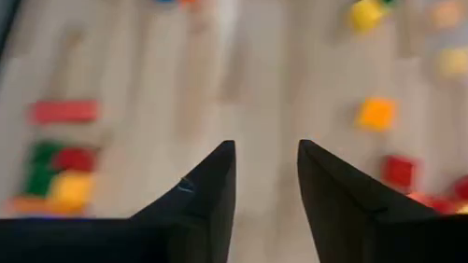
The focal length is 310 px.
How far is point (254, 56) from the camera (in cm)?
39.2
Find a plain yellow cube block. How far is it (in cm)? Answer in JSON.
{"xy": [72, 184], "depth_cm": 33.2}
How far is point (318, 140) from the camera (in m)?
0.36
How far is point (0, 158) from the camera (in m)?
0.36
